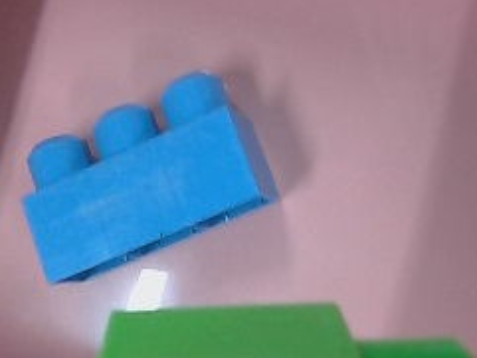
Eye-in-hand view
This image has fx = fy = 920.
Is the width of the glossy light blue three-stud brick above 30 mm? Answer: yes
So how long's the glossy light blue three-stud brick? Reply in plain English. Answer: Somewhere around 92 mm.
